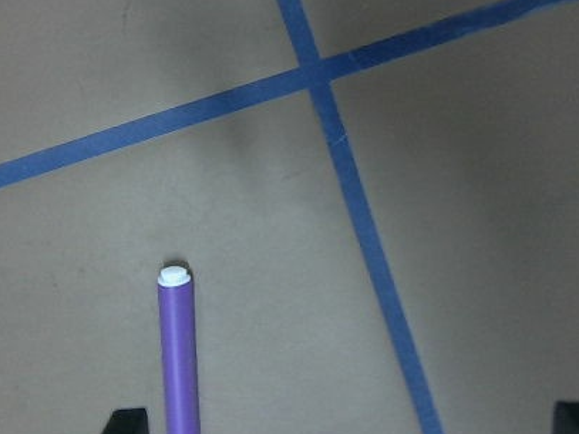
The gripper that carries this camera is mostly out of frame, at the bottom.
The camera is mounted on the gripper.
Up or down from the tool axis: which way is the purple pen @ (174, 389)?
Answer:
down
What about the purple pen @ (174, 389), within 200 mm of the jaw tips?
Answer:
yes
